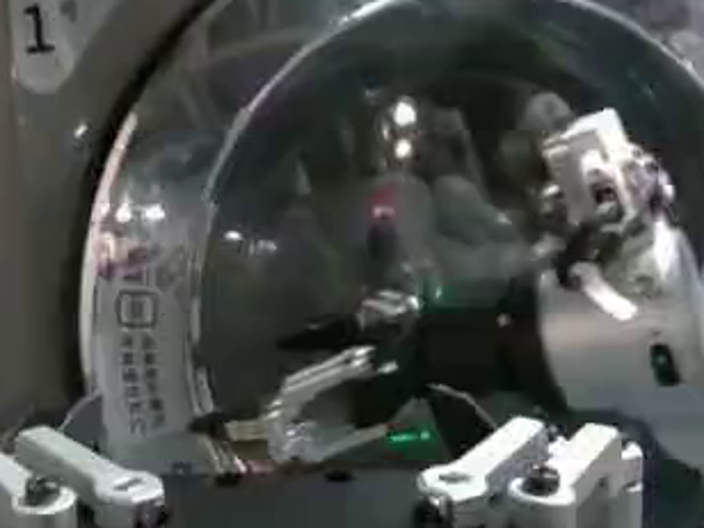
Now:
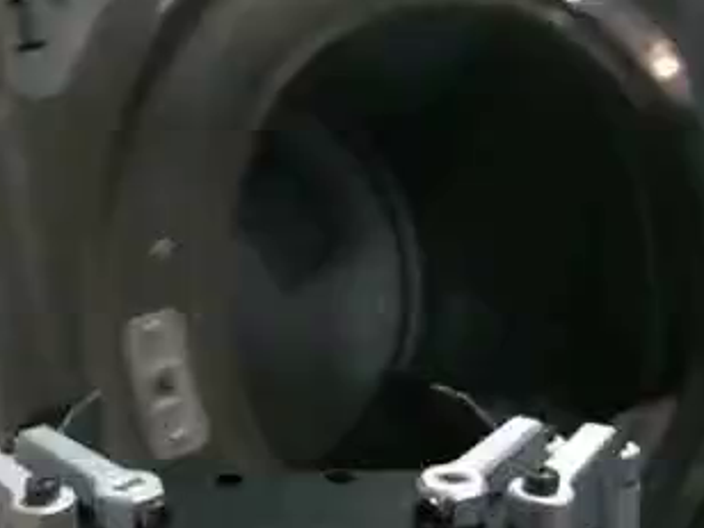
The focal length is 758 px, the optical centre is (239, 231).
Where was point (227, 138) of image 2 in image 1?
[199, 143]
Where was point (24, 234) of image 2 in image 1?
[20, 208]
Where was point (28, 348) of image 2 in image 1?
[15, 303]
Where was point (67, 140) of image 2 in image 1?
[62, 133]
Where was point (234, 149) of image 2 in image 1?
[205, 154]
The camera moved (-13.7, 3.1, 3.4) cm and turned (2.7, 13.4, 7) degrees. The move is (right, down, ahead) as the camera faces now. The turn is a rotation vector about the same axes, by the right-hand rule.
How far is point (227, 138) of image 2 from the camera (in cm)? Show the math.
Same point in image 1: (199, 143)
Lens distortion: small
Without the rotation = (199, 143) rotated by (-2.7, -13.4, -7) degrees = (8, 193)
Shift in x = 8 - 227 = -219 px
Pixels from centre = 8 - 239 = -231 px
Depth = (focal length * move right - pixels from centre * move ahead) / shift = (758 * (-13.7) - (-231) * 3.4) / (-219) = (-10384.6 - (-785.4)) / (-219) = -9599.2 / (-219) = 43.8 cm
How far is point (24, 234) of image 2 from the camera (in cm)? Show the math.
Same point in image 1: (20, 208)
Lens distortion: small
Without the rotation = (20, 208) rotated by (-2.7, -13.4, -7) degrees = (-189, 285)
Shift in x = -189 - 24 = -213 px
Pixels from centre = -189 - 239 = -428 px
Depth = (focal length * move right - pixels from centre * move ahead) / shift = (758 * (-13.7) - (-428) * 3.4) / (-213) = (-10384.6 - (-1455.2)) / (-213) = -8929.4 / (-213) = 41.9 cm
